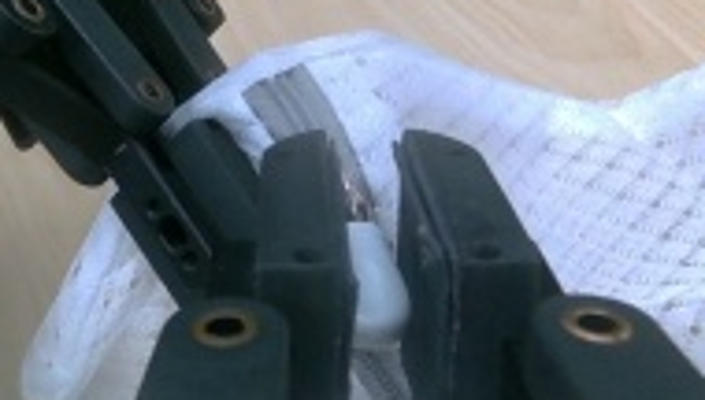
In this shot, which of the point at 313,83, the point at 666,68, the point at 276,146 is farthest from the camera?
the point at 666,68

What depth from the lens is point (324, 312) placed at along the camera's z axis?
3.04 inches

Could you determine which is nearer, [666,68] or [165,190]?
[165,190]

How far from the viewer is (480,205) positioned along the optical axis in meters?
0.088

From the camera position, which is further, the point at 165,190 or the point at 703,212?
the point at 703,212

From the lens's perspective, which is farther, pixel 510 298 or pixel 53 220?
pixel 53 220

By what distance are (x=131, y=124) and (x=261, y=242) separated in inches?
2.23

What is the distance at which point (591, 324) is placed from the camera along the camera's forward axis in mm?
74

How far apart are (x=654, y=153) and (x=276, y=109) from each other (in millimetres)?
115

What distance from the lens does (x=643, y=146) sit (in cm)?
20.3

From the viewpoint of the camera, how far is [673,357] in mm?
68

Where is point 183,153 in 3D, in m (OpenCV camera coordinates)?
(-0.028, -0.008, 0.131)

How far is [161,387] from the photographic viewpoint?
0.208 feet

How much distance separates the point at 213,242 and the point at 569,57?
0.167 m

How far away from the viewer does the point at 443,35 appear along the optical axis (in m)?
0.280

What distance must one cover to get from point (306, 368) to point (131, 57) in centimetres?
7.1

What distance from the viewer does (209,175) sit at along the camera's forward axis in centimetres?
13.0

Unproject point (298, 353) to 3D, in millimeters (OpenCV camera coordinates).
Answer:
(-5, 15, 78)

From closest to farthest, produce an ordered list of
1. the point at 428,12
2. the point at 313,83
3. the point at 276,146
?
the point at 276,146, the point at 313,83, the point at 428,12

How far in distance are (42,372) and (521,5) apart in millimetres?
203

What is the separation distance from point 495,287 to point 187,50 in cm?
8.9

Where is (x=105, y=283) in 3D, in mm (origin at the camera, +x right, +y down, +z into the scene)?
(-46, 16, 149)

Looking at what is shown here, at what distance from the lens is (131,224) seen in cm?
13.6
